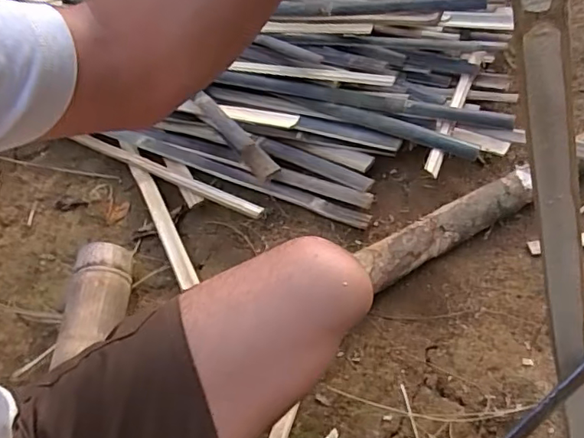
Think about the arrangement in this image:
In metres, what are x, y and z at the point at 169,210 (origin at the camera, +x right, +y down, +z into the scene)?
(-0.231, -0.017, 1.022)

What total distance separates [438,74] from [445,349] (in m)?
0.560

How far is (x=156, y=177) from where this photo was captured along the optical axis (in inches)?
40.98

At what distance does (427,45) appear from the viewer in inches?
41.10

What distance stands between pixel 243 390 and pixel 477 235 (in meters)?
0.549

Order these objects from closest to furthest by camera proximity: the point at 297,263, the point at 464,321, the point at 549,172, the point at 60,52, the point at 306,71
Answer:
1. the point at 60,52
2. the point at 549,172
3. the point at 297,263
4. the point at 464,321
5. the point at 306,71

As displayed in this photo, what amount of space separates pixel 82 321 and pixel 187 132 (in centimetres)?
45.9

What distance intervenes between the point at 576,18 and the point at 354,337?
3.259 feet

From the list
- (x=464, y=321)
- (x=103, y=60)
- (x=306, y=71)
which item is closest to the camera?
(x=103, y=60)

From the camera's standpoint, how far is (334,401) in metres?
0.728

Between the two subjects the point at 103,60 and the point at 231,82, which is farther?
the point at 231,82

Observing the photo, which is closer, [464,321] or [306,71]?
[464,321]

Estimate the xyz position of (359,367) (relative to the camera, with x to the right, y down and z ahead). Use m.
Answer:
(0.098, 0.215, 0.760)

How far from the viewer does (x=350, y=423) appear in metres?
0.708

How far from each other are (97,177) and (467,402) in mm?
835

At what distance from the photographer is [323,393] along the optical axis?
0.738 metres

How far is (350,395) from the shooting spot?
731mm

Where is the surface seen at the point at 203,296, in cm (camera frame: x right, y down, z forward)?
(-8.1, 7.2, 49.2)

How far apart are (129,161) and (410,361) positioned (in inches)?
26.65

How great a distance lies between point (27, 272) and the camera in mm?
994

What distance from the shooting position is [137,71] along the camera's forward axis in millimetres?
349

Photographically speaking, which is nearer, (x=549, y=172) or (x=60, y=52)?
(x=60, y=52)

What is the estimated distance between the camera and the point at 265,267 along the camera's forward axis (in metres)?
0.493
